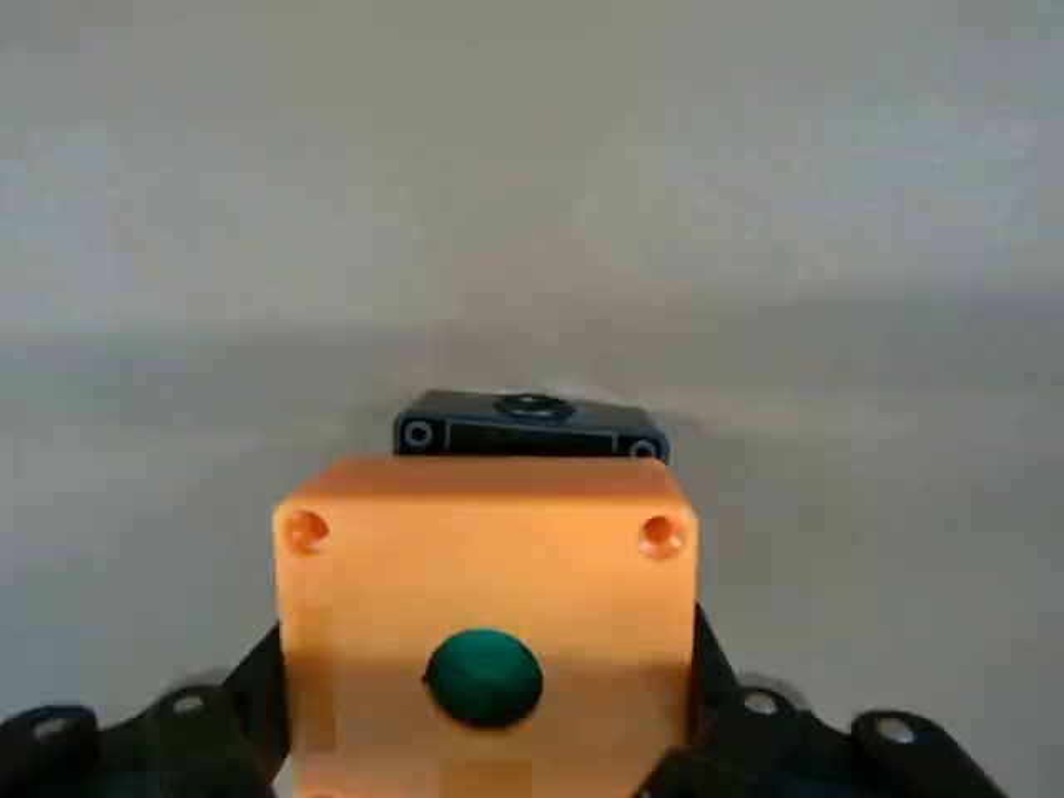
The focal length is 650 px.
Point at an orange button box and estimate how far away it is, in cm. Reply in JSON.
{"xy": [486, 572], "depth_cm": 11.4}
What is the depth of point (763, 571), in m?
0.200
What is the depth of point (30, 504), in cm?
20.0
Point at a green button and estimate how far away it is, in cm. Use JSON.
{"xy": [482, 677], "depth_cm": 11.7}
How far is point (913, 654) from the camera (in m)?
0.205
